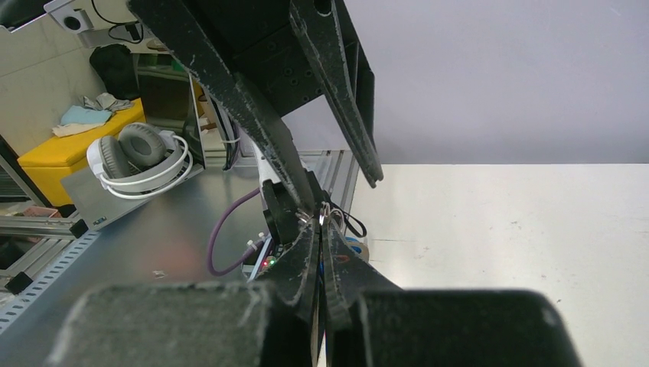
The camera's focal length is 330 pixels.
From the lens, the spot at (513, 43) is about 54.6 cm away.
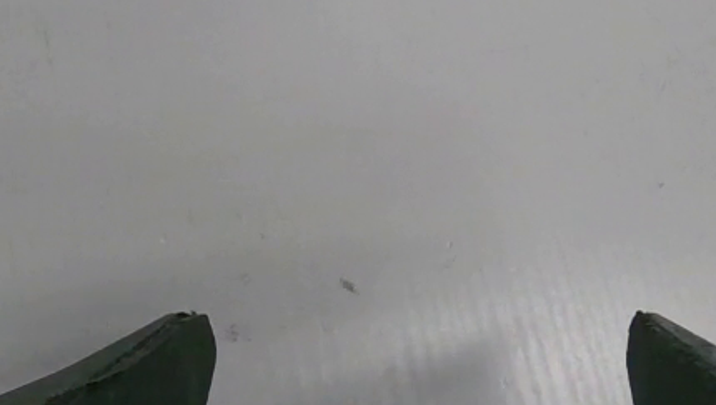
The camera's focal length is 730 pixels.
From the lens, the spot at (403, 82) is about 23.9 cm away.
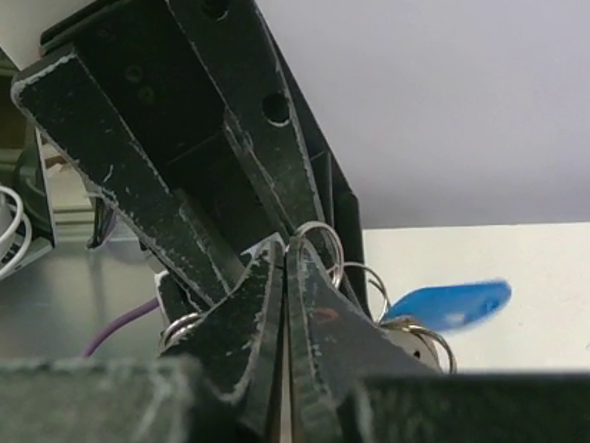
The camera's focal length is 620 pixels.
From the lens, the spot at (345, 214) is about 21.7 cm away.
